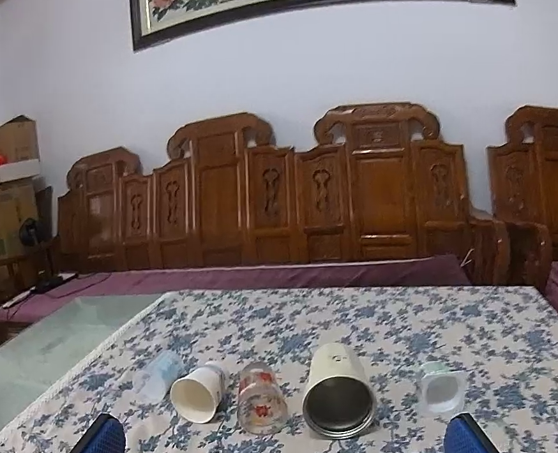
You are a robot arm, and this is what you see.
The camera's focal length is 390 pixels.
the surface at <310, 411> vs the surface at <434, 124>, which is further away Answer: The surface at <434, 124>.
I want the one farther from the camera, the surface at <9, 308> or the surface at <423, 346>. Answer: The surface at <9, 308>.
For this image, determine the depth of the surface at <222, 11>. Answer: 5.5 ft.
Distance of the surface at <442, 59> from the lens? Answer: 4.8 ft.
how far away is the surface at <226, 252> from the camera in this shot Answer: 5.7 ft.
